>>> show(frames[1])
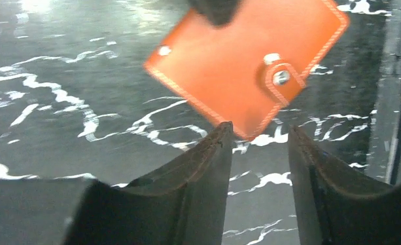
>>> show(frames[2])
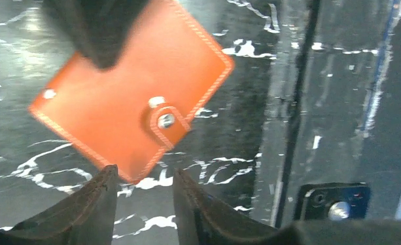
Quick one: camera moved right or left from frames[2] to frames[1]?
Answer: Left.
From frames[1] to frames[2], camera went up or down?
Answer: Up.
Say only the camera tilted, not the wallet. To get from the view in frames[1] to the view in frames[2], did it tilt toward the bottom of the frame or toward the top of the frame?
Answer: Toward the top of the frame.
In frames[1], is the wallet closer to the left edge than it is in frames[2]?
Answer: No.
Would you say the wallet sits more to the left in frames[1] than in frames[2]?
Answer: No.
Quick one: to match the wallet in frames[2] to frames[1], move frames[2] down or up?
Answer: Up.
